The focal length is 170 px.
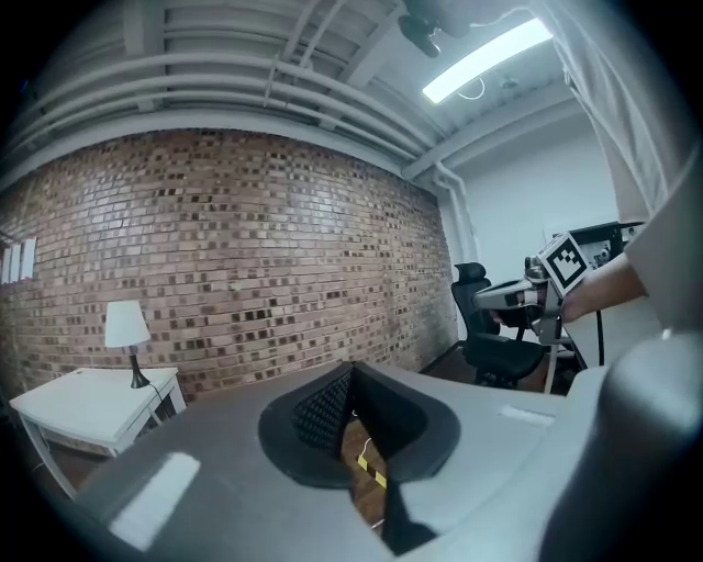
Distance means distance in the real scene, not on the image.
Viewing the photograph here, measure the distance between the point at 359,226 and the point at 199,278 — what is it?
3.944 feet

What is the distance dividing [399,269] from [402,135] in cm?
142.5

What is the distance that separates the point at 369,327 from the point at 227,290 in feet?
3.38

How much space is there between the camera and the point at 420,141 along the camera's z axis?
4.756ft

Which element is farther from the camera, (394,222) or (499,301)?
(394,222)

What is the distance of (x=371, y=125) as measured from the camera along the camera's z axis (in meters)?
1.21

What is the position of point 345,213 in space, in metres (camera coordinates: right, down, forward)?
(-0.042, -0.543, 1.312)

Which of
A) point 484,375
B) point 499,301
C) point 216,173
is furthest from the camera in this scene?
point 484,375

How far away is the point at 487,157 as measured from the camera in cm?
155.9

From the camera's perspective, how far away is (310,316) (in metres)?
1.05

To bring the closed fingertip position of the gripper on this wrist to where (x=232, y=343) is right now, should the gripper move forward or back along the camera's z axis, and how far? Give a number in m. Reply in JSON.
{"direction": "forward", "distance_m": 0.670}

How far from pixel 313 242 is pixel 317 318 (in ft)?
1.74

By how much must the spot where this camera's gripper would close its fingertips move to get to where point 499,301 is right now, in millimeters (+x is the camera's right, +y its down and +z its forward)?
(219, -19, 93)

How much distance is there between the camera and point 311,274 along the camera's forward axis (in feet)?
3.59

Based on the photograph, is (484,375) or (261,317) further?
(484,375)

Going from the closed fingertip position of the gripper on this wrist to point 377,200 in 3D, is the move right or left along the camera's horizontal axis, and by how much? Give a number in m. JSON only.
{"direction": "right", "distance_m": 0.258}

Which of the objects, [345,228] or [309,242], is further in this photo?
[345,228]

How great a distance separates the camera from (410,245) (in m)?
1.74

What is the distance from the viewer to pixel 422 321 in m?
1.70

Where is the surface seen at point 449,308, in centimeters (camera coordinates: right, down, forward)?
(138.3, 41.8, 209.4)

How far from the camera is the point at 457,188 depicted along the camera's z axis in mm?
1871

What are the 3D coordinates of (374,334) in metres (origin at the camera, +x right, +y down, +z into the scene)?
(0.193, 0.455, 1.319)

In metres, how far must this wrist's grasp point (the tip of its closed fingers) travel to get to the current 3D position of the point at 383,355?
1.41

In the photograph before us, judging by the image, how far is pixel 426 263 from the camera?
187.6 centimetres

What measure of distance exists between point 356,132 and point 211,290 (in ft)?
5.75

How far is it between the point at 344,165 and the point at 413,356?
2012 mm

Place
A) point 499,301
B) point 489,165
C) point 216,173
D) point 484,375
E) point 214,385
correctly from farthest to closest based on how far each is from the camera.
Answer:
point 489,165 > point 484,375 > point 216,173 > point 214,385 > point 499,301
